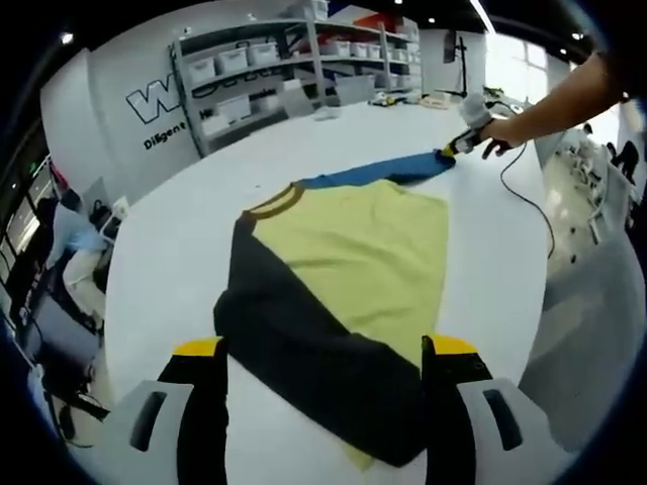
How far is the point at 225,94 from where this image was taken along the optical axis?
1.896 m

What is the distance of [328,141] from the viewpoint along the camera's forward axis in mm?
645

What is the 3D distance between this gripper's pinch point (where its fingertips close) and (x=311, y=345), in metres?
0.091

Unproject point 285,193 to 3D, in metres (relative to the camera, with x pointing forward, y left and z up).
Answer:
(0.423, 0.086, 0.099)

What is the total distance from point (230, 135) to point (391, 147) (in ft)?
7.263

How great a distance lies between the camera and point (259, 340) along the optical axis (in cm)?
20.4

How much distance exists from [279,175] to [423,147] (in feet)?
1.360

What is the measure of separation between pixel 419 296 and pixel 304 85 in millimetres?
3089

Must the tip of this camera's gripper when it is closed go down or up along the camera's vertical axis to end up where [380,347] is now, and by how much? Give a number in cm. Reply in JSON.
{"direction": "down", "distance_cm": 4.8}

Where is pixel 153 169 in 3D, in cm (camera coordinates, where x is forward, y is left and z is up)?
(169.8, 194.5, 81.1)

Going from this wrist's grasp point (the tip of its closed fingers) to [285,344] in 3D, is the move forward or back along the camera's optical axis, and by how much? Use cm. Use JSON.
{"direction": "forward", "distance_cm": 7.7}

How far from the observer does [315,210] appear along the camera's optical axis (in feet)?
1.200

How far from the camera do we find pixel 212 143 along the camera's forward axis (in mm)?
1960

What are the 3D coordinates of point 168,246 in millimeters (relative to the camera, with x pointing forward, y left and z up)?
(368, 342, -9)

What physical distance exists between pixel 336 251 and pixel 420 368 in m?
0.183

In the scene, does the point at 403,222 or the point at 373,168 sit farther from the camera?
the point at 373,168

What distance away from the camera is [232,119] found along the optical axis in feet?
5.952

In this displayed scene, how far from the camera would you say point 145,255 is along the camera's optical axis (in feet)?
1.186

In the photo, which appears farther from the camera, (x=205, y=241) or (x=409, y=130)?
(x=409, y=130)

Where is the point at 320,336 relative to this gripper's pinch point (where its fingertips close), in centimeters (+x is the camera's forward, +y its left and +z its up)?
(7.8, 0.4, -4.6)

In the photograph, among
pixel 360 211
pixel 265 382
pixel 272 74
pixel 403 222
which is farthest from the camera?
pixel 272 74

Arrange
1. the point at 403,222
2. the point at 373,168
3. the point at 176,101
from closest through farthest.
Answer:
1. the point at 403,222
2. the point at 373,168
3. the point at 176,101

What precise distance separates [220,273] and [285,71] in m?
3.085

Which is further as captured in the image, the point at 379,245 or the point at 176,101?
the point at 176,101

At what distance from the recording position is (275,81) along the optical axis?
2.221 m

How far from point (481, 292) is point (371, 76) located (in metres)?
3.563

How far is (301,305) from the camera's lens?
23.3 cm
